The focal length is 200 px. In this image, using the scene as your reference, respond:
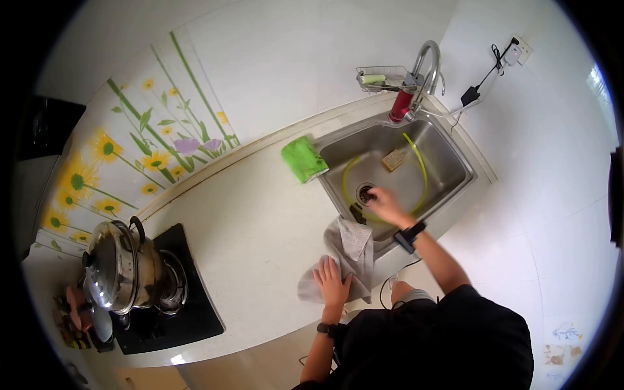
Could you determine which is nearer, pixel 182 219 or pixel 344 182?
pixel 182 219

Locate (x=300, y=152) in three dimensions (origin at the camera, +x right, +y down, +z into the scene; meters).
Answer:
(-0.059, -0.147, 0.646)

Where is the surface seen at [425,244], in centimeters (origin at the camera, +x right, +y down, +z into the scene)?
(23.0, 10.0, 37.8)

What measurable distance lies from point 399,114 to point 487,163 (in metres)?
0.466

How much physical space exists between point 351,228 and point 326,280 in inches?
6.46

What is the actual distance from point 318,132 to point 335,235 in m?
0.373

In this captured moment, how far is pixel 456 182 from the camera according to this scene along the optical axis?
0.777 m

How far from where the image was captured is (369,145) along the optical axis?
86.9 cm

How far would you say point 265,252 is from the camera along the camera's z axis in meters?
0.560

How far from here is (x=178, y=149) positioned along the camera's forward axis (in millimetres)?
470

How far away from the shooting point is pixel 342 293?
0.467 m

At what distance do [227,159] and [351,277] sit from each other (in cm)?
54.6

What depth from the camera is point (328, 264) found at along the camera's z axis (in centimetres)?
52.4

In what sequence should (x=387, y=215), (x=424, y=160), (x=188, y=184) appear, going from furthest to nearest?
(x=424, y=160)
(x=188, y=184)
(x=387, y=215)

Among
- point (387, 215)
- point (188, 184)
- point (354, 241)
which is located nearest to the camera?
point (387, 215)

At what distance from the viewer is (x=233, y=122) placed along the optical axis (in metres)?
0.947

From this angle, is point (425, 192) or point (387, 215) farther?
point (425, 192)

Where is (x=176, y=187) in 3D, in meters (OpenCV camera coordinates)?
(-0.509, -0.039, 0.586)

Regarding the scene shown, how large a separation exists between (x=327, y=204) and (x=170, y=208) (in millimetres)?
571

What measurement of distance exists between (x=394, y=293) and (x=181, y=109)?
0.982m

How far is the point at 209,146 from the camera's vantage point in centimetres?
53.9

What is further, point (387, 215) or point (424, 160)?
point (424, 160)

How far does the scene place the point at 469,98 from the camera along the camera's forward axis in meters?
0.541
